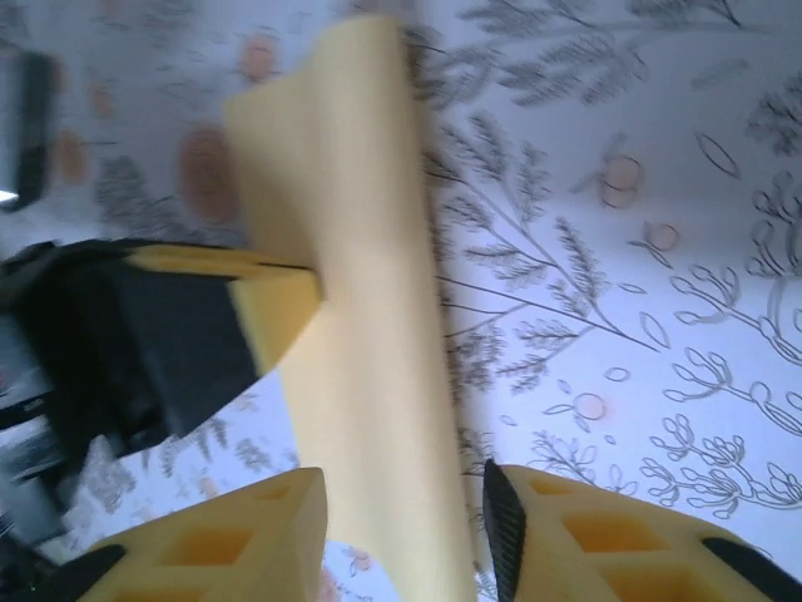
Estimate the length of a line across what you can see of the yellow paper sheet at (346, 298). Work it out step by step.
Real size ≈ 20.1 cm
Edge pixels: (310, 57), (387, 569)
Apparent size = √((387 - 310)² + (569 - 57)²) = 518 px
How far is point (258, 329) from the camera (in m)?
0.161
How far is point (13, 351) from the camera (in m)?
0.117
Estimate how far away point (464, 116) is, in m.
0.148
